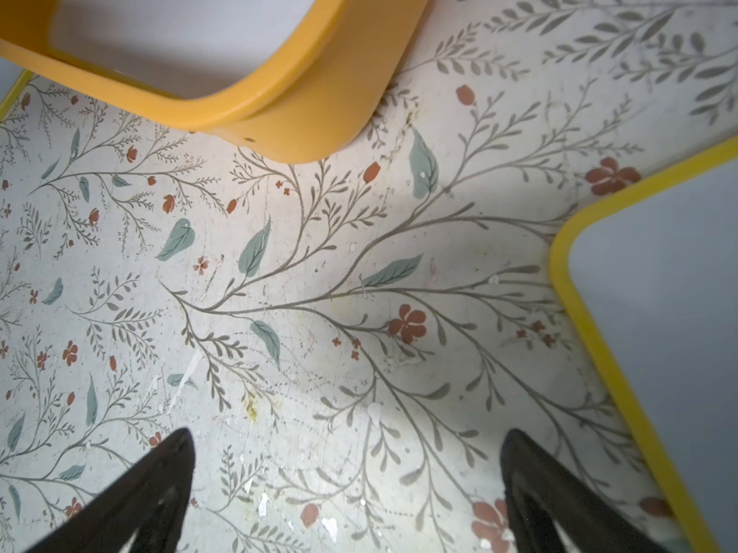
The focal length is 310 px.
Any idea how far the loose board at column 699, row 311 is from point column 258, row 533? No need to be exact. 20 centimetres
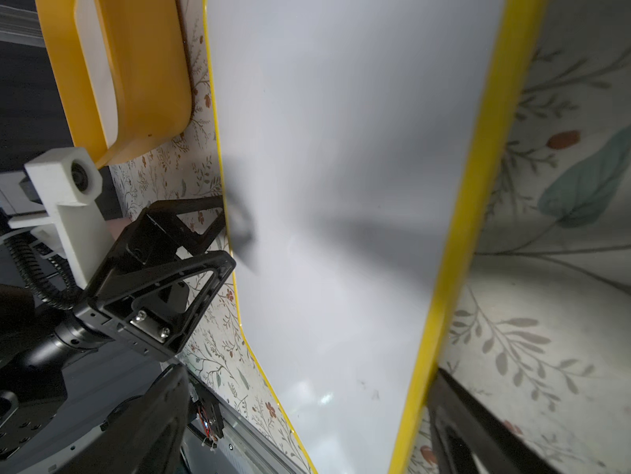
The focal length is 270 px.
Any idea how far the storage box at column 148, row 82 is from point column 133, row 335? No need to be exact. 19 centimetres
